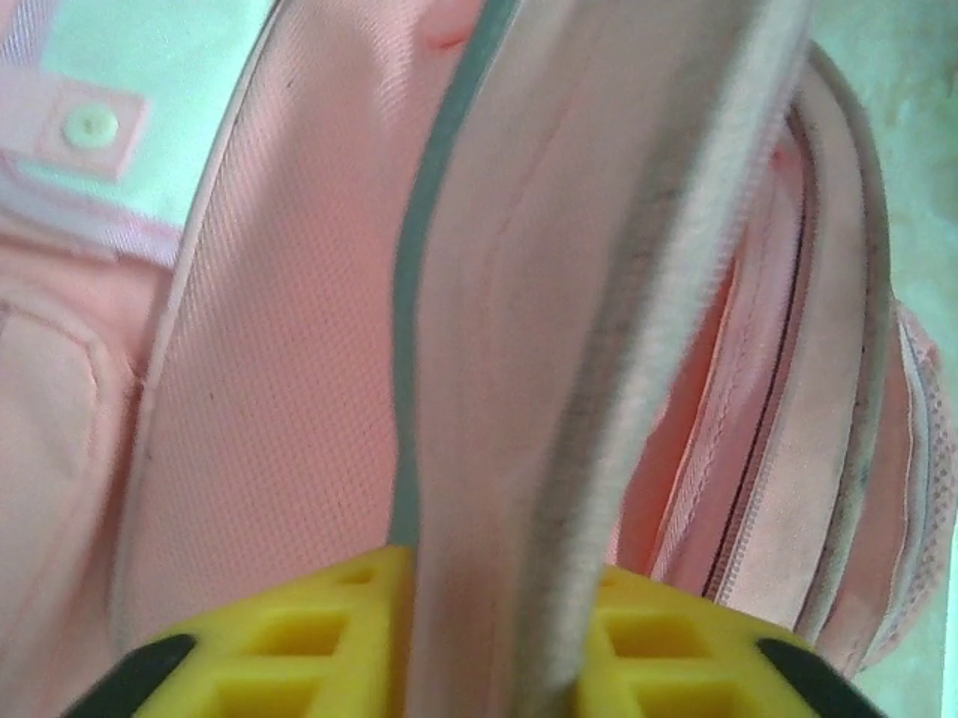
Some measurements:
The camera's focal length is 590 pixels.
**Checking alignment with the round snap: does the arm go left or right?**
Left.

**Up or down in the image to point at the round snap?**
Up.

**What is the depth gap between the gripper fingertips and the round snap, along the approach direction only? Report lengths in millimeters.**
107 millimetres.

